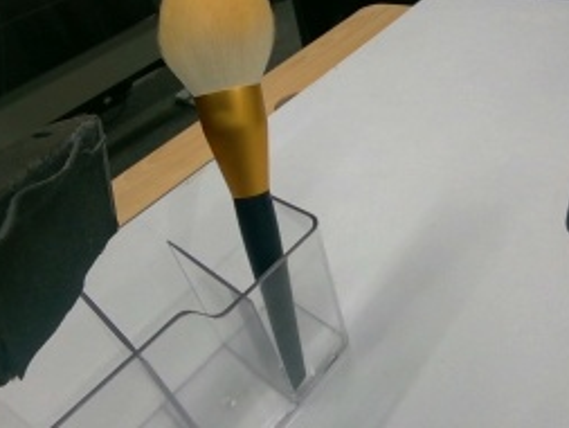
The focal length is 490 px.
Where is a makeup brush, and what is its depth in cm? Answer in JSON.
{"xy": [214, 28], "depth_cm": 18.2}
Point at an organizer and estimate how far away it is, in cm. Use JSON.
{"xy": [158, 357], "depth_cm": 15.8}
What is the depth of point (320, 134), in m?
0.411
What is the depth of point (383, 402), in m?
0.221
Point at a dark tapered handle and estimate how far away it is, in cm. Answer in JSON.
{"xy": [255, 208], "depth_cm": 20.5}
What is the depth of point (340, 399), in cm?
22.7
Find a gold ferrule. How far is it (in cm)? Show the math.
Position in the image: (230, 109)
Endpoints: (227, 89), (248, 195)
Apparent span = √((248 - 227)² + (195 - 89)²) = 108 px
Physical span ≈ 4.4 cm
Distance from the camera = focal length · physical span / apparent span = 490 · 4.4 / 108 = 20.0 cm
